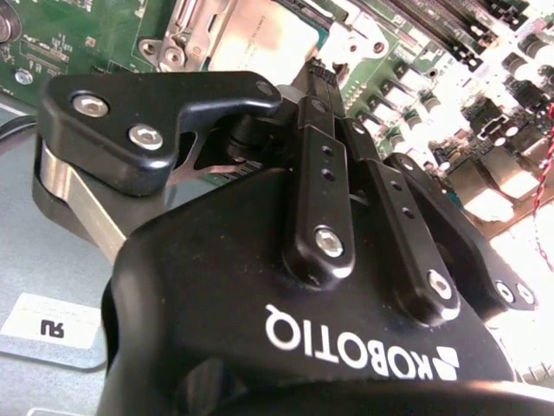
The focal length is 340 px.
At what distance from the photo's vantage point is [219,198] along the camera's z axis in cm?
8.3

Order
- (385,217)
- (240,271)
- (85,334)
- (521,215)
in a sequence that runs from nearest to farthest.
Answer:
(240,271), (385,217), (85,334), (521,215)

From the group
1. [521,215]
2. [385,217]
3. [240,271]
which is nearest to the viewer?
[240,271]

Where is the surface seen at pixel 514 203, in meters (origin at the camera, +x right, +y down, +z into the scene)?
(0.145, 0.000, 0.207)

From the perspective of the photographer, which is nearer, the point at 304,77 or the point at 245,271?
the point at 245,271

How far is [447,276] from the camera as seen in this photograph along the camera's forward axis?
0.284ft

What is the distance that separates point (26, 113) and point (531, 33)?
24.6cm

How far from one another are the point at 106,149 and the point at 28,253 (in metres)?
0.12

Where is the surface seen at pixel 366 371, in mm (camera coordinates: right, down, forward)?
(17, 32, 65)

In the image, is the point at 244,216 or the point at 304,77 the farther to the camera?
the point at 304,77

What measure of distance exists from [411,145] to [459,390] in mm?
159

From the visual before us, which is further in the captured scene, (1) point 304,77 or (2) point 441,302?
(1) point 304,77

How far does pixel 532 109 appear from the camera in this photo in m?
0.18

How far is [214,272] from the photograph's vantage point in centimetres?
6.7

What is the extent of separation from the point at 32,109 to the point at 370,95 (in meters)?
0.17

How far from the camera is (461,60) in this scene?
163 millimetres

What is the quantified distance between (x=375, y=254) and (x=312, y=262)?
2.7 cm

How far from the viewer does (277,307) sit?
6.7 cm

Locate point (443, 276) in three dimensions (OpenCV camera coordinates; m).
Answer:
(0.042, 0.018, 0.086)

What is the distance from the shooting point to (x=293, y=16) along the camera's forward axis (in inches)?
5.77

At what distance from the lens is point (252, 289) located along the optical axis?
0.07m

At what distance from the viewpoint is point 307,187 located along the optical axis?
0.09 metres
